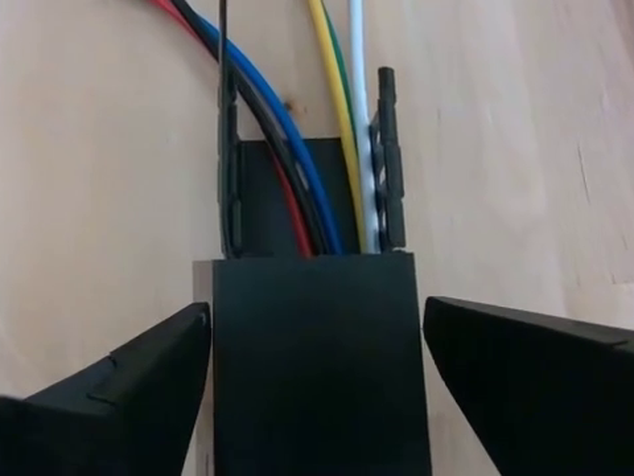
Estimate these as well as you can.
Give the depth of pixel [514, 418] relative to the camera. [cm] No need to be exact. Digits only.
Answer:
8
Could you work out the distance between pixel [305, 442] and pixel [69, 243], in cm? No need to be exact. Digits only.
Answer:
12
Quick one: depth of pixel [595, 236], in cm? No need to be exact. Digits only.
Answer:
16
